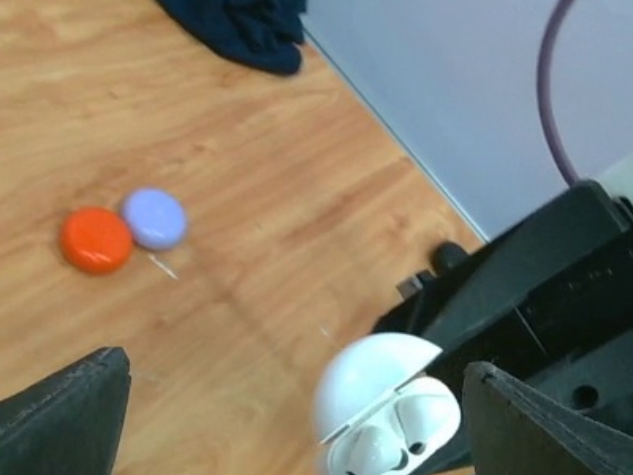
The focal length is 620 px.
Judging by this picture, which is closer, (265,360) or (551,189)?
(265,360)

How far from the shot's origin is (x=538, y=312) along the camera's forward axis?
0.23 m

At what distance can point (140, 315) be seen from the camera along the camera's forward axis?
0.42 metres

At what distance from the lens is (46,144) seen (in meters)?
0.46

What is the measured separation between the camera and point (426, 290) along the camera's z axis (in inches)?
9.75

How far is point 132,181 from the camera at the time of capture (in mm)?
483

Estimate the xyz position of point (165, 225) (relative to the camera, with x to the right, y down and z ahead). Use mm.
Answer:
(-111, -8, 452)

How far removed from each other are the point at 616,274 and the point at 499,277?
4.1 centimetres

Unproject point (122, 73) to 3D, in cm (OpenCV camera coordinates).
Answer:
(-16.9, -14.2, 54.2)

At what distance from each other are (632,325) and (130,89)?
454 mm

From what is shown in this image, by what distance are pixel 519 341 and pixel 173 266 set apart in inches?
11.54

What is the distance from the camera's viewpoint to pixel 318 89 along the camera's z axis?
708 millimetres

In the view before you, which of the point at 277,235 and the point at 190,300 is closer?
the point at 190,300

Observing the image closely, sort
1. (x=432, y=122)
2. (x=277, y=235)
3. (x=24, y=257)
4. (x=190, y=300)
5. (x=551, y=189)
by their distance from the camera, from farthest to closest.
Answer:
(x=432, y=122) > (x=551, y=189) > (x=277, y=235) > (x=190, y=300) > (x=24, y=257)

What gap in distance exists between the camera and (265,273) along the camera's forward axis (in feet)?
1.68

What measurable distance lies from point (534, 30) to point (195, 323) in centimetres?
50.6

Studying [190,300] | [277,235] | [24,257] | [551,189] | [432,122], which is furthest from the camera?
[432,122]

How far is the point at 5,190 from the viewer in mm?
415

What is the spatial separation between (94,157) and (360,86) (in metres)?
0.46

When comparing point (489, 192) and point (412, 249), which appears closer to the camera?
point (412, 249)

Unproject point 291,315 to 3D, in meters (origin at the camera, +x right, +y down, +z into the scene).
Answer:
(-0.020, 0.064, 0.502)

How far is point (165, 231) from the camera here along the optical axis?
450 mm

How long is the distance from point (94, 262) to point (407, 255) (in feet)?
1.09
